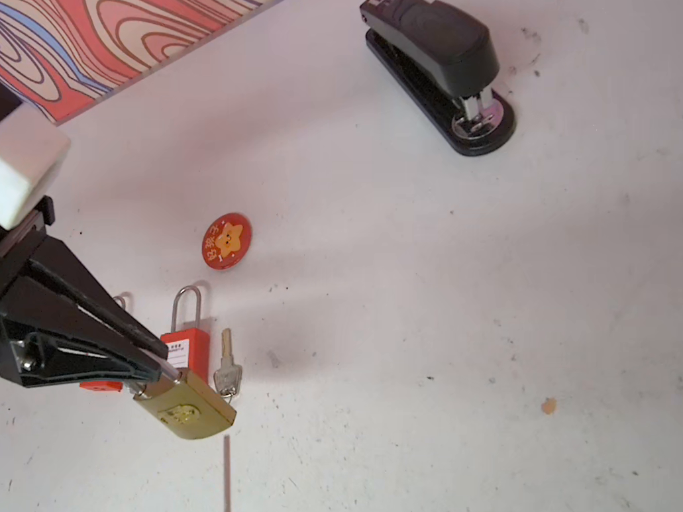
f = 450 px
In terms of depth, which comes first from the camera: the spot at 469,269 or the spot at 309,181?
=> The spot at 469,269.
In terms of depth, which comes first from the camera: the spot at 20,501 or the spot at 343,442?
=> The spot at 343,442.
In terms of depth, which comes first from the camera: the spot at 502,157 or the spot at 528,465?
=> The spot at 528,465.
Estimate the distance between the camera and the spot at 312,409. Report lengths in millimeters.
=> 295 mm.
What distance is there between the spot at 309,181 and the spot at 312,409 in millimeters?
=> 170 mm.
